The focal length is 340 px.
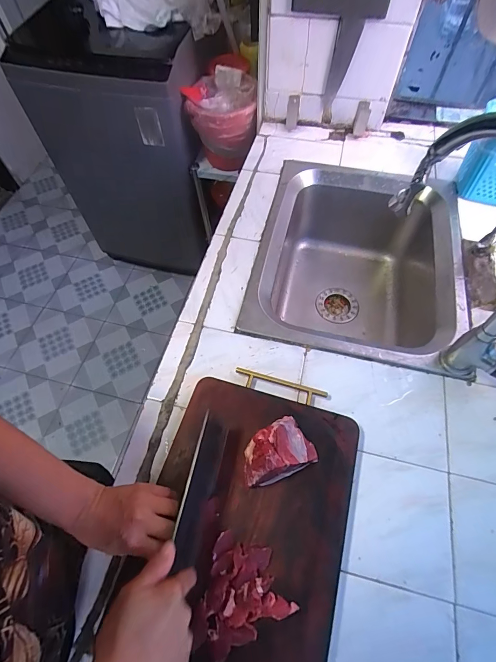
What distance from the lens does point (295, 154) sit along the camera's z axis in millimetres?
847

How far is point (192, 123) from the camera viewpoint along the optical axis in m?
0.92

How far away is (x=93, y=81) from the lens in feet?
2.80

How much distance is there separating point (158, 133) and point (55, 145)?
442mm

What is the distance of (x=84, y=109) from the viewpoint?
3.076 ft

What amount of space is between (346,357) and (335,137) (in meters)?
0.62

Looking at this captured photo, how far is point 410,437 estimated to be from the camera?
1.707 ft

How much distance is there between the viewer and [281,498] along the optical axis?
0.46 m

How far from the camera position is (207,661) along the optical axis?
380 millimetres

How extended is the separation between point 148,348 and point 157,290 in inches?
11.04

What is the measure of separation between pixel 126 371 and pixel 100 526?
1001 millimetres

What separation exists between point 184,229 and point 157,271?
277mm

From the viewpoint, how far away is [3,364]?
1329 millimetres

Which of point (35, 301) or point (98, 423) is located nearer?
point (98, 423)

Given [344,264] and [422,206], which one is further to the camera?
[344,264]

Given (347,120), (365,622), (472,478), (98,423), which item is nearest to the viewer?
(365,622)

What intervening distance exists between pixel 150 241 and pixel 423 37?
108.9cm

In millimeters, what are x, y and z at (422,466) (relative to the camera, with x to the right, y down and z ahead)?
(251, 193, 500)

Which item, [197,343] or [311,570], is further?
[197,343]

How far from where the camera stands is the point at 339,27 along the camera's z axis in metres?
0.71

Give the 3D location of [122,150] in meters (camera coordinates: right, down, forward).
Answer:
(-0.411, -0.595, 1.098)

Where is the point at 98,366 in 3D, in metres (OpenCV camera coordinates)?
(-0.586, 0.136, 1.335)

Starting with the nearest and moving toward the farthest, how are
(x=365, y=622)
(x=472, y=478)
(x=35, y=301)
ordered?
(x=365, y=622), (x=472, y=478), (x=35, y=301)
